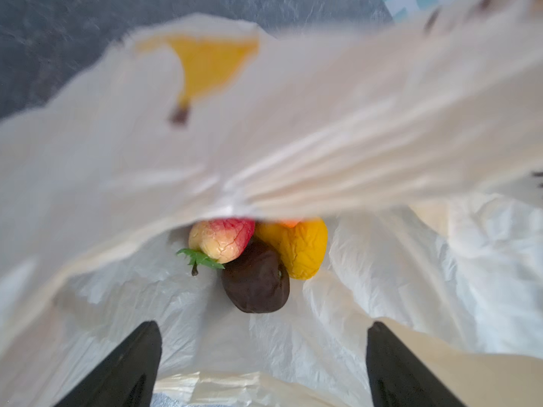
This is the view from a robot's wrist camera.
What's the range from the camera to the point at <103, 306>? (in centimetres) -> 20.0
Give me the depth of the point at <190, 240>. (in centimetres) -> 21.5
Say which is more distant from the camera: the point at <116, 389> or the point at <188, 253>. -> point at <188, 253>
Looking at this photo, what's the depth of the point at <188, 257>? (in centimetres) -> 23.7
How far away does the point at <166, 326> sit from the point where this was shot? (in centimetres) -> 22.3
